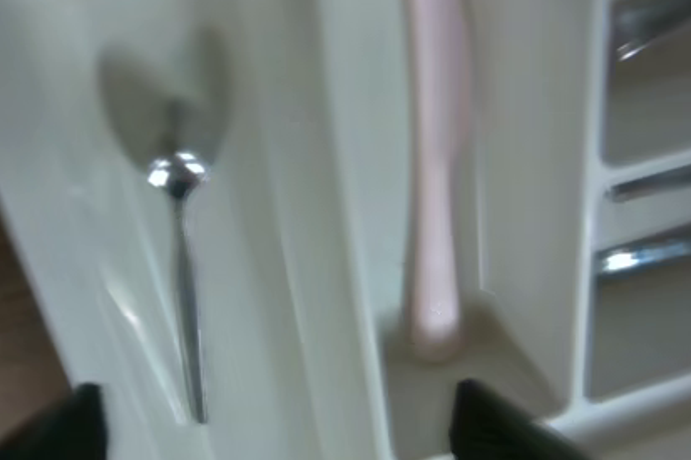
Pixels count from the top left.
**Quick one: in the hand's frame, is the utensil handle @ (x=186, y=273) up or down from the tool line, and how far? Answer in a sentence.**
You'd move 3.9 cm down.

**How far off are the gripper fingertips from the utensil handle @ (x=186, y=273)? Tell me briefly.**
Around 11.9 cm, I'd say.

